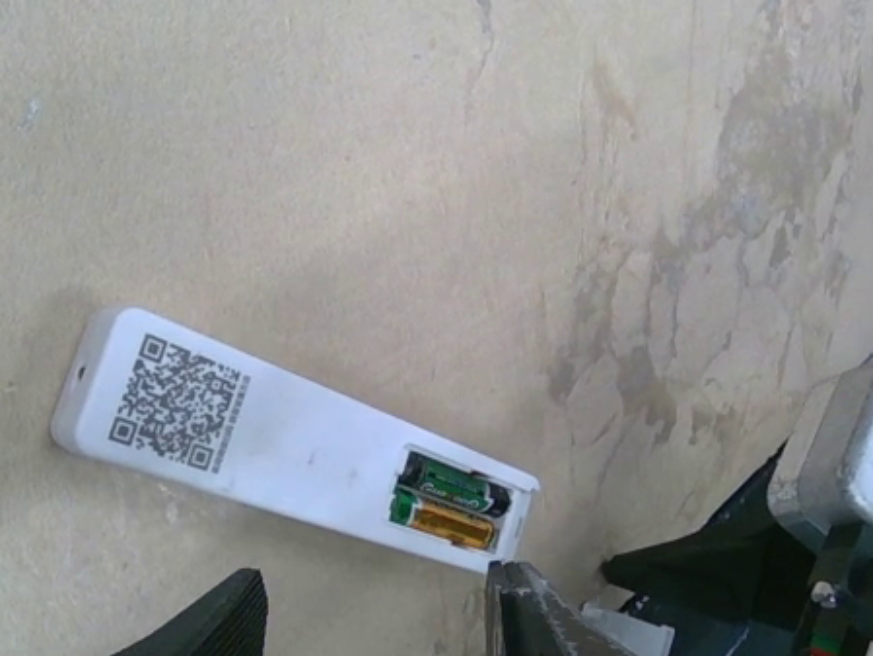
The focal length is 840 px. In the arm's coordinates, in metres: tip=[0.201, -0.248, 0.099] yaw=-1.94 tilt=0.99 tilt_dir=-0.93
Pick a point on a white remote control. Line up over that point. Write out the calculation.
White remote control: pixel (263, 431)
Going straight down, the gripper lands at: (179, 513)
Error right in the picture ≈ 0.013 m
Error up in the picture ≈ 0.022 m
Picture right, in the arm's axes = (cos(yaw), sin(yaw)) = (cos(-1.94), sin(-1.94)) = (-0.361, -0.933)
Picture up, in the arm's axes = (-sin(yaw), cos(yaw)) = (0.933, -0.361)
Move = error right × picture right + error up × picture up = 0.013 × (-0.361, -0.933) + 0.022 × (0.933, -0.361) = (0.016, -0.020) m
Goal = tip + move = (0.201, -0.248) + (0.016, -0.020) = (0.217, -0.268) m
Length of the move = √(0.016² + (-0.020)²) = 0.026 m
Lined up to begin with (within 0.02 m)? 0.026 ≥ 0.02, so no
